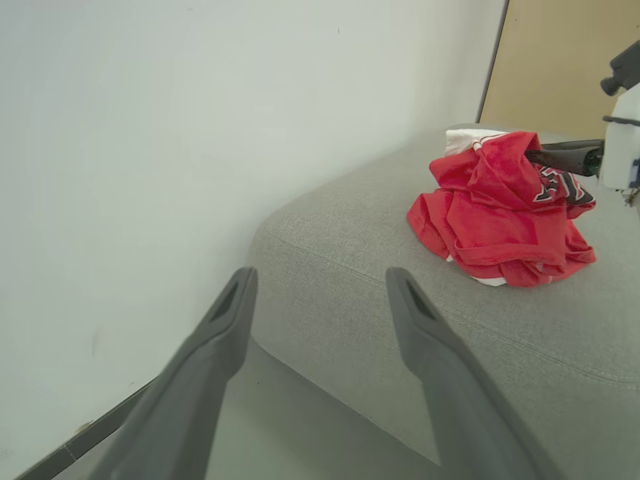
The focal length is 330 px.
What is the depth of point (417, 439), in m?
0.405
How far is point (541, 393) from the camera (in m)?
0.306
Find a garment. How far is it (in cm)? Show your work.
Pixel: (490, 222)
Edge pixels: (499, 283), (506, 133)
Span in pixels = √((506 - 499)² + (283 - 133)²) = 150 px
True span ≈ 15.7 cm
Depth = focal length × true span / span in pixels = 330 × 15.7 / 150 = 34.5 cm
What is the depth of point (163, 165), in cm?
46.1
